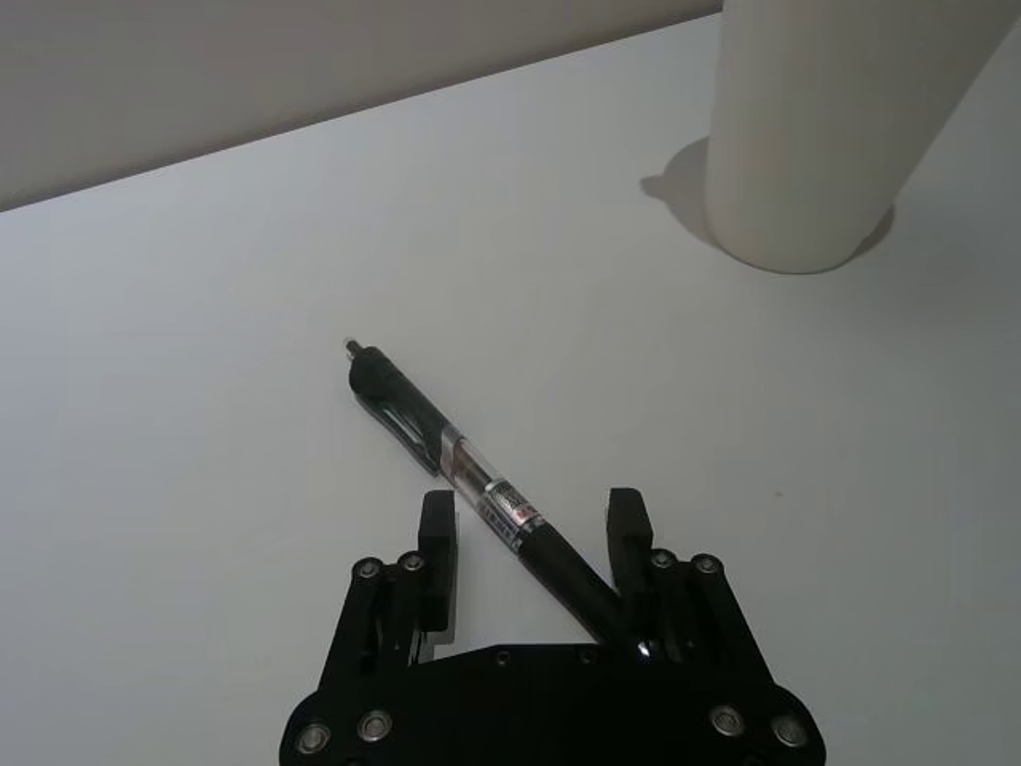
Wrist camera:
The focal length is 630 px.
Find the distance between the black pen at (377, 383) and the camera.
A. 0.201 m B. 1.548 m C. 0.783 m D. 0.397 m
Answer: A
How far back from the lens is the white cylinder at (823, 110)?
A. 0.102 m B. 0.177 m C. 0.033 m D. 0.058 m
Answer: B
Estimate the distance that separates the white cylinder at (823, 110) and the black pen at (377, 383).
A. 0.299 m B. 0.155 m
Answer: B
